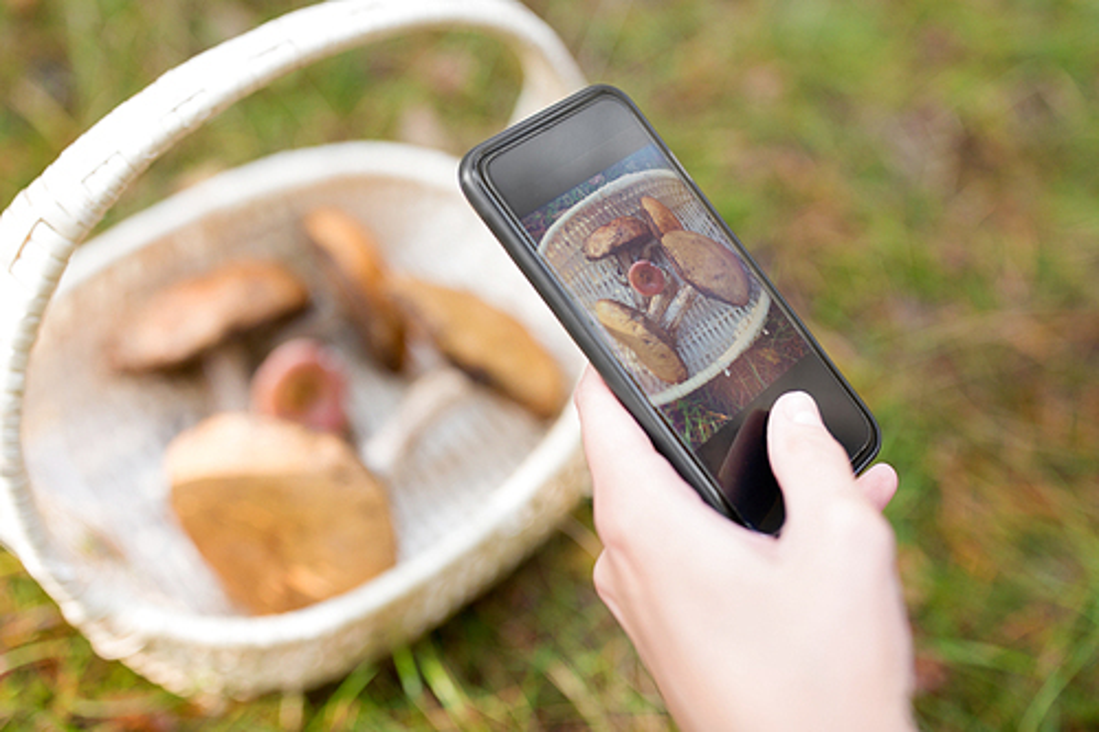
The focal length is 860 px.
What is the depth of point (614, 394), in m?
0.257
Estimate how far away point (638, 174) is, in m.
0.278
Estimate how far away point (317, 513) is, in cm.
34.9
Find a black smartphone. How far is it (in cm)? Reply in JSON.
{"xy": [658, 293], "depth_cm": 26.4}
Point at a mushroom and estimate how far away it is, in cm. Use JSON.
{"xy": [280, 511], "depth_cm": 34.9}
